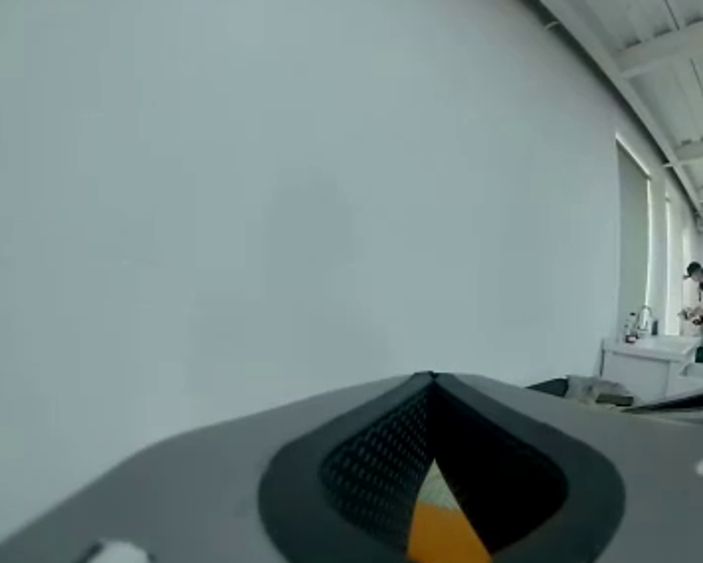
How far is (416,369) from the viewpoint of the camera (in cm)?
90.5

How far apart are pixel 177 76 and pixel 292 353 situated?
0.719 meters

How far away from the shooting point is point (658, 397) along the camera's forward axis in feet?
3.467

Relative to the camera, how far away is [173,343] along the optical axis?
0.658 meters

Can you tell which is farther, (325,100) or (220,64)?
(325,100)

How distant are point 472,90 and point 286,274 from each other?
37.04 inches

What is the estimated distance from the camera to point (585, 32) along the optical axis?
3.351 ft

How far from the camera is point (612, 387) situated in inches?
41.53

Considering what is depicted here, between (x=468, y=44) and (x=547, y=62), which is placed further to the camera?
(x=547, y=62)

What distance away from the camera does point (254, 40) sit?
64.9 cm

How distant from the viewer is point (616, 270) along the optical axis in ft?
4.767

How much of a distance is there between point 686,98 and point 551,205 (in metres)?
2.204

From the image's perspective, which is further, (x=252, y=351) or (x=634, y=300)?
(x=634, y=300)

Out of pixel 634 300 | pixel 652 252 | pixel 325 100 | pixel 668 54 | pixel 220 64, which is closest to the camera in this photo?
pixel 220 64

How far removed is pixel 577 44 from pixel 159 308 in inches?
101.07

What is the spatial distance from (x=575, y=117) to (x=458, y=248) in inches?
48.94

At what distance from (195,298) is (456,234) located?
0.762 meters

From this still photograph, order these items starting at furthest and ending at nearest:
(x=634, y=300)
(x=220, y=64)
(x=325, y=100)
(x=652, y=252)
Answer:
1. (x=652, y=252)
2. (x=634, y=300)
3. (x=325, y=100)
4. (x=220, y=64)

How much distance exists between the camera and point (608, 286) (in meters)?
1.403

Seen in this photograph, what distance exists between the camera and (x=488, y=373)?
1025 millimetres

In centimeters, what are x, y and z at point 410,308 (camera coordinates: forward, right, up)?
(88.5, 17.3, -8.2)

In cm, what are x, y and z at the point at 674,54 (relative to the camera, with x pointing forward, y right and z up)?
(81.6, 194.5, 139.7)

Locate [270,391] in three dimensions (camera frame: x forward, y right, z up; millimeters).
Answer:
(747, -203, -268)
